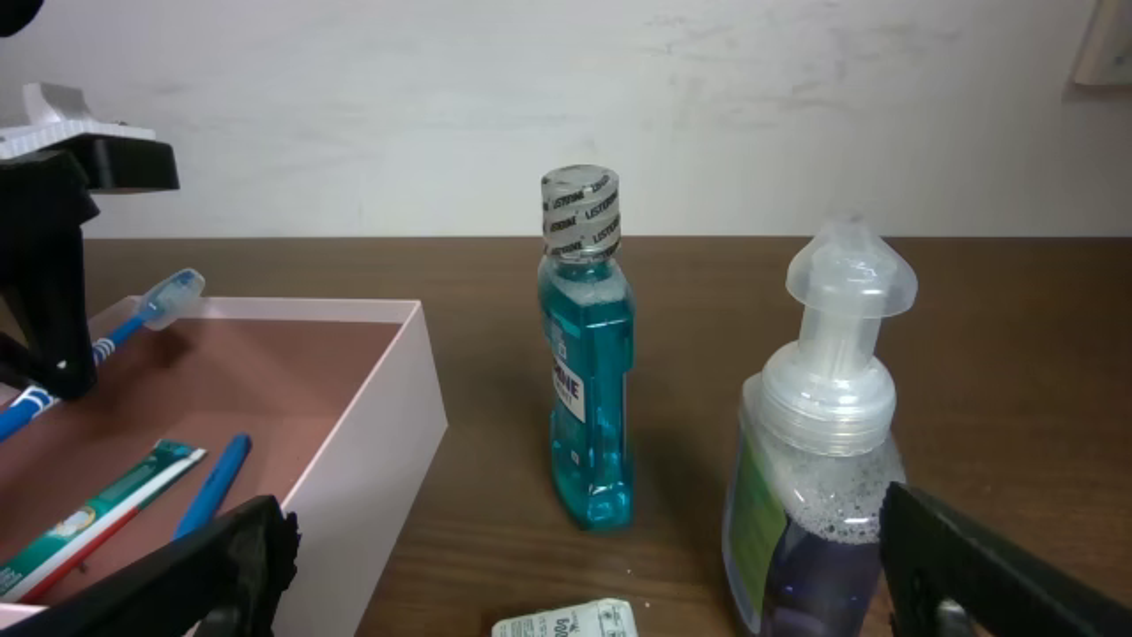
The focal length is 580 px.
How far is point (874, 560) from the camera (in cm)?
17.7
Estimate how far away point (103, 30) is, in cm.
58.9
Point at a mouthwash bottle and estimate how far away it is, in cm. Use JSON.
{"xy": [584, 285], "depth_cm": 23.1}
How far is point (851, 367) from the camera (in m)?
0.174
